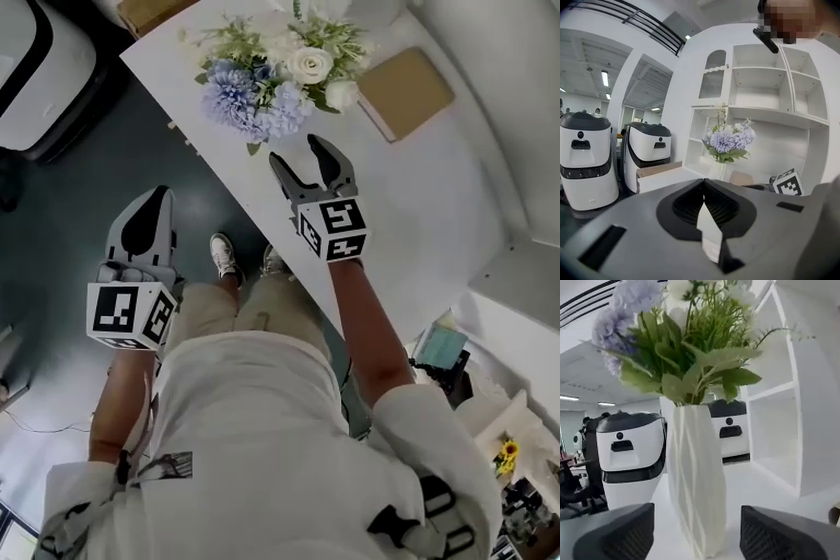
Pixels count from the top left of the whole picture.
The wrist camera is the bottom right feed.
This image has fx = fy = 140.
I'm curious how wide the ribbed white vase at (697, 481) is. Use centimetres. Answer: 7.2
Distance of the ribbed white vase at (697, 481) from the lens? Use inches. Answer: 6.5
